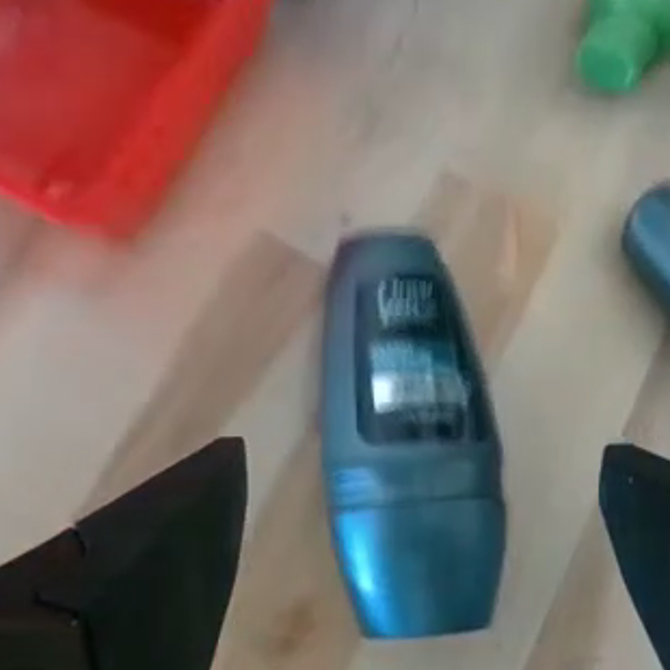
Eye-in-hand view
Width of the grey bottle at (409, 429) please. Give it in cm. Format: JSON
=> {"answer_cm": 4.6}
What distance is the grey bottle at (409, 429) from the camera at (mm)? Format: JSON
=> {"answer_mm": 176}
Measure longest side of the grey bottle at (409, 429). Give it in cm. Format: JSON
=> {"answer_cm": 11.1}
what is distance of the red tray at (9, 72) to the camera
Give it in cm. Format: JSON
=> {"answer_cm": 21.7}
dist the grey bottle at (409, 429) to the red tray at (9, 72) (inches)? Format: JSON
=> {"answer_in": 6.6}
